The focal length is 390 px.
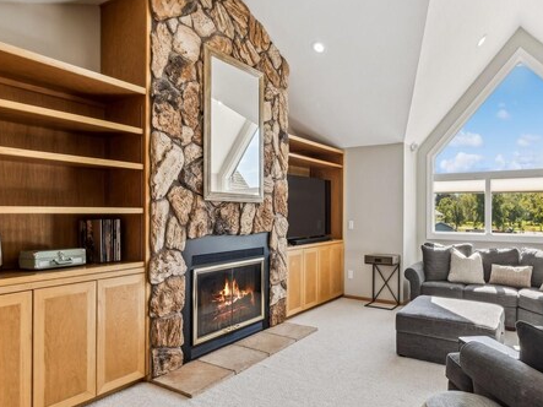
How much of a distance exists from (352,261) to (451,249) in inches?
59.7

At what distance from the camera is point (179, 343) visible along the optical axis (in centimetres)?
331

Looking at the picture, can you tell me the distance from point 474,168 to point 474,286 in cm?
194

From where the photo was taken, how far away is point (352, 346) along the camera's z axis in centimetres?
371

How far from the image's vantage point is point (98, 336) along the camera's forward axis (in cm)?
282

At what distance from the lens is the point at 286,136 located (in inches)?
186

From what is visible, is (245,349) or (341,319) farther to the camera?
(341,319)

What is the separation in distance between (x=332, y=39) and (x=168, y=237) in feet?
8.91

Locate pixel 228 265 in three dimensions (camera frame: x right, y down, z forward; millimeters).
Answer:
(-407, 621, 3859)

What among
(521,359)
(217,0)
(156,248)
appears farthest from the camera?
(217,0)

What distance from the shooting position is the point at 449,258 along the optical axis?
4.87 metres

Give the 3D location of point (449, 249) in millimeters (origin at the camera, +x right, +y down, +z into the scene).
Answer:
(2412, 622, 4930)

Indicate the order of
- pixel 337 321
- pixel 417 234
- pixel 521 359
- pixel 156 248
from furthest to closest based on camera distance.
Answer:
1. pixel 417 234
2. pixel 337 321
3. pixel 156 248
4. pixel 521 359

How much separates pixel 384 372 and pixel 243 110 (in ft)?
9.29

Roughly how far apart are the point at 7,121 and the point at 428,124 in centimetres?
494

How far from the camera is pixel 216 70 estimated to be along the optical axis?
3777mm

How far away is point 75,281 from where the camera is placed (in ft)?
8.90

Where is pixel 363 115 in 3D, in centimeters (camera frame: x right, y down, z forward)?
(125, -117, 516)

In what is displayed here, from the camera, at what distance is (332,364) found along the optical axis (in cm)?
328

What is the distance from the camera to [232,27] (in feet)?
13.2

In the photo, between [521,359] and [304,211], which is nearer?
[521,359]

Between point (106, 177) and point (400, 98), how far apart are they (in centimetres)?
342
